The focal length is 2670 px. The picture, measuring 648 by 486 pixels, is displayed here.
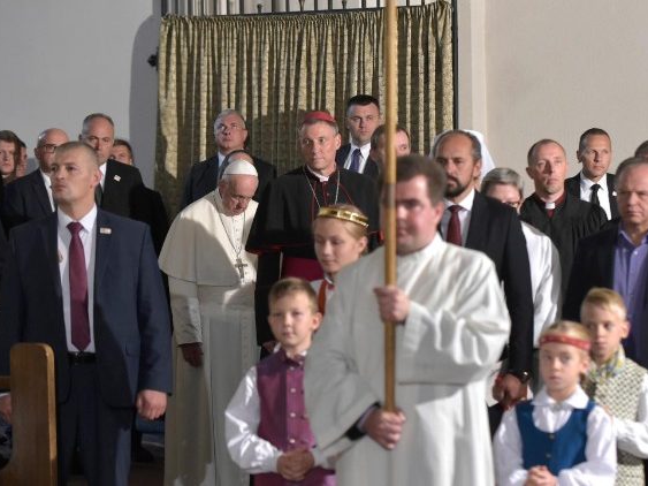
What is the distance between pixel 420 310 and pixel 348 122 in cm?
955

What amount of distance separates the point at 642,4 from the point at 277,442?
9.74 metres

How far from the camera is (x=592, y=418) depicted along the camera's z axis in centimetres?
881

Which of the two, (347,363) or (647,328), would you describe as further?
(647,328)

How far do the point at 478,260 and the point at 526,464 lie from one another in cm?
135

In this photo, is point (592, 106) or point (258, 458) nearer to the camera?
point (258, 458)

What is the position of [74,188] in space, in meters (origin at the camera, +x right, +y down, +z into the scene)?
(-0.99, -0.22, 10.60)

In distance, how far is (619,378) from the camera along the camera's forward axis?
9545 mm

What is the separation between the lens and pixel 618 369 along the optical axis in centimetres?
956

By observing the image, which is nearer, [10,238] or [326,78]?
[10,238]

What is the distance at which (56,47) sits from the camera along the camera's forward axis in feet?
70.4

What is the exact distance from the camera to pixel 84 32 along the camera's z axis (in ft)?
70.1

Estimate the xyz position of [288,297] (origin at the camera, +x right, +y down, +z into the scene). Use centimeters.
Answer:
(-13, 19, 945)

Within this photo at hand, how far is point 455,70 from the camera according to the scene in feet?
63.4

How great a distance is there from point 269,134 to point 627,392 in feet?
34.8

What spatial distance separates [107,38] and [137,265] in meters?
10.7

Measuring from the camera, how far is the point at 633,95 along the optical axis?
61.3 feet

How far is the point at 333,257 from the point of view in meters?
9.91

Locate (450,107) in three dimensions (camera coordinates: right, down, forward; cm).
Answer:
(91, -97, 1918)

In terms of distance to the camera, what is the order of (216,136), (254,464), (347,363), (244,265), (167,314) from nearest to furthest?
(347,363) → (254,464) → (167,314) → (244,265) → (216,136)

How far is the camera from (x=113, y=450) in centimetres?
1040

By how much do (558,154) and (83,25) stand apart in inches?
319

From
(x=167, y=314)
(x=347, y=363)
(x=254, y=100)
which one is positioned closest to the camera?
(x=347, y=363)
